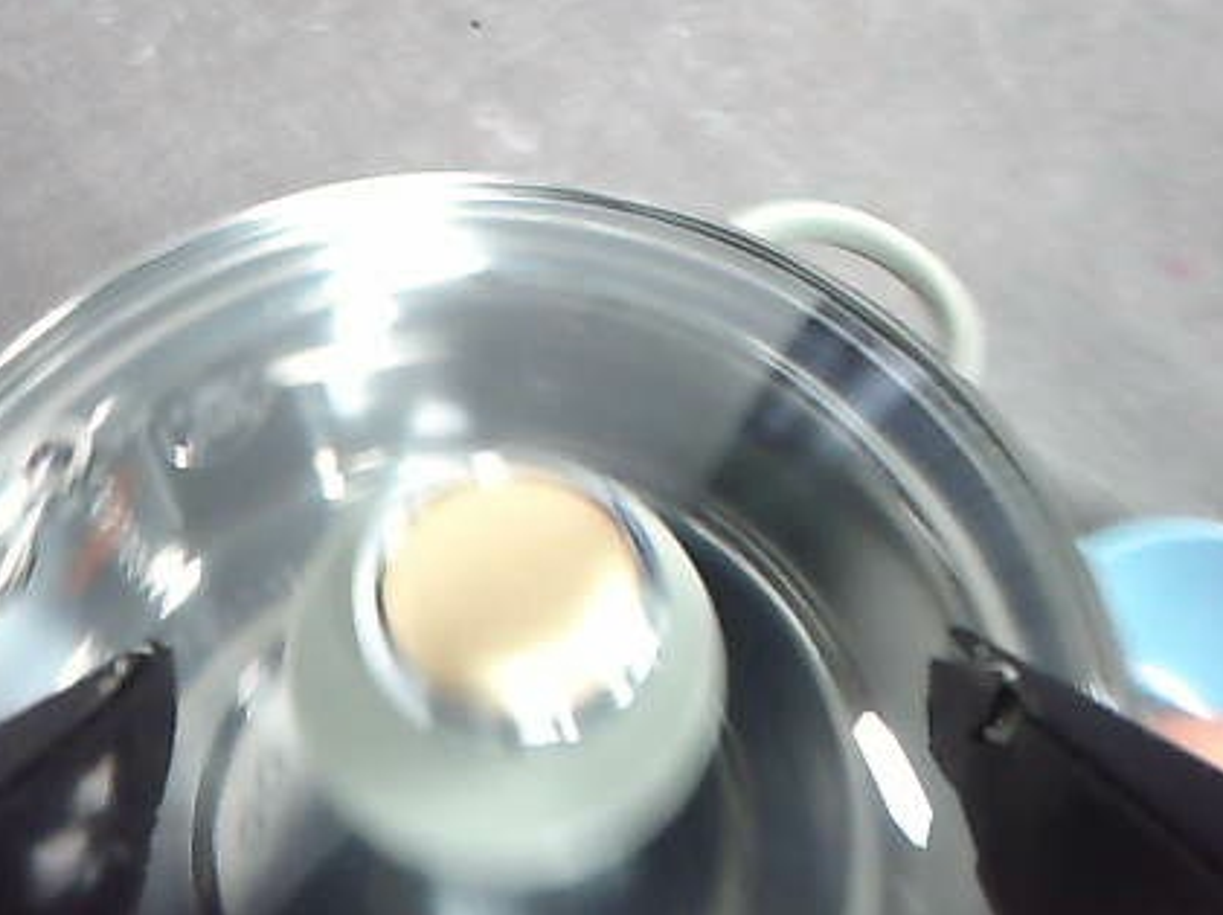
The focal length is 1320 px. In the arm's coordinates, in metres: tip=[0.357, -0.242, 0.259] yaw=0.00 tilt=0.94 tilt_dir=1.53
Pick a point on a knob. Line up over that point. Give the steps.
Knob: pixel (509, 663)
Where the gripper would land: (534, 881)
Gap right in the image: about -0.005 m
Gap up in the image: about 0.023 m
Image right, in the arm's axes = (cos(yaw), sin(yaw)) = (cos(0.00), sin(0.00)) = (1.000, 0.000)
Image up, in the arm's axes = (-sin(yaw), cos(yaw)) = (0.000, 1.000)
Move = gap right * image right + gap up * image up = -0.005 * (1.000, 0.000) + 0.023 * (0.000, 1.000) = (-0.005, 0.023) m
Goal = tip + move = (0.357, -0.242) + (-0.005, 0.023) = (0.352, -0.219) m
Distance to move = sqrt((-0.005)^2 + 0.023^2) = 0.024 m
Lined up already (within 0.02 m)? 0.024 >= 0.02, so no
